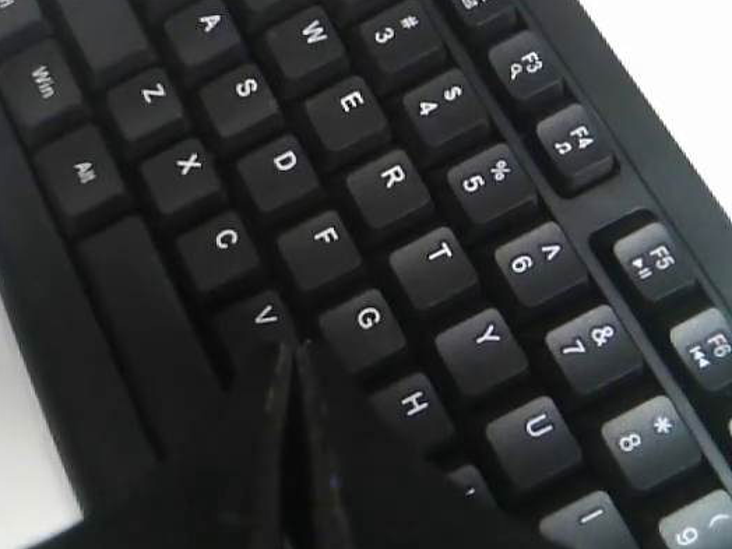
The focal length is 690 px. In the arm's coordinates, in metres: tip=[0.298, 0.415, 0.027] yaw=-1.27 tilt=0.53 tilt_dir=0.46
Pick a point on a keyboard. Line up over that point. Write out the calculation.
Keyboard: at (373, 144)
Going straight down, the gripper lands at: (297, 419)
Offset right in the image ≈ 0.016 m
Offset up in the image ≈ 0.058 m
Image right, in the arm's axes = (cos(yaw), sin(yaw)) = (cos(-1.27), sin(-1.27)) = (0.296, -0.955)
Image up, in the arm's axes = (-sin(yaw), cos(yaw)) = (0.955, 0.296)
Move = offset right × image right + offset up × image up = 0.016 × (0.296, -0.955) + 0.058 × (0.955, 0.296) = (0.060, 0.002) m
New position = tip + move = (0.298, 0.415) + (0.060, 0.002) = (0.358, 0.417) m
Length of the move = √(0.060² + 0.002²) = 0.060 m
Lined up before the move (within 0.02 m)? 0.060 ≥ 0.02, so no
